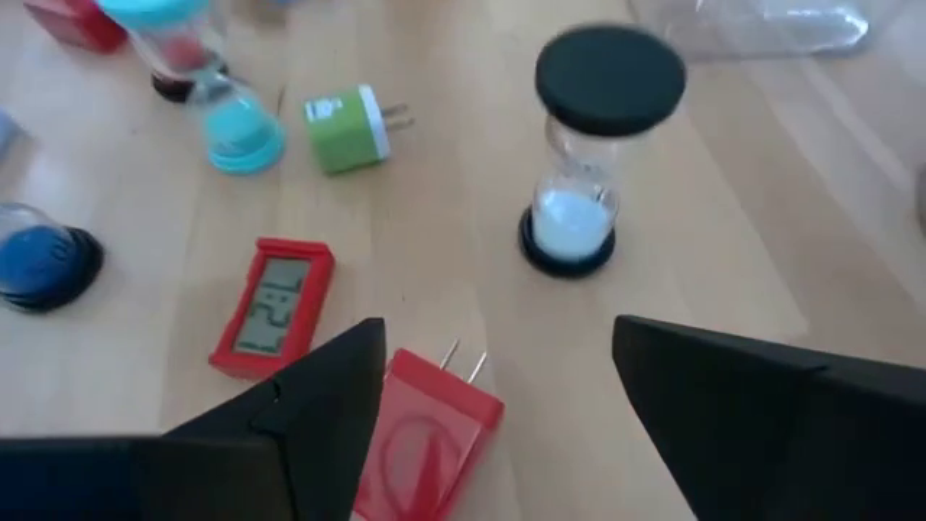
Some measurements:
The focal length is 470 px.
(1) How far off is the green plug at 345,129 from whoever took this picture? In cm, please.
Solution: Roughly 23.5 cm from the viewpoint.
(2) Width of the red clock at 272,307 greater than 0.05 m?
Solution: no
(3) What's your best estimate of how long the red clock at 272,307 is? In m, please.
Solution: It comes to about 0.065 m.
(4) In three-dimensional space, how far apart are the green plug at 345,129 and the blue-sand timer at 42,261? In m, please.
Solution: I get 0.151 m.
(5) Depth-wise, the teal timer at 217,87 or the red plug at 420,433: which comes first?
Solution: The red plug, it seems.
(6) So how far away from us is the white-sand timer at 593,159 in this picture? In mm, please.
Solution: About 162 mm from the camera.
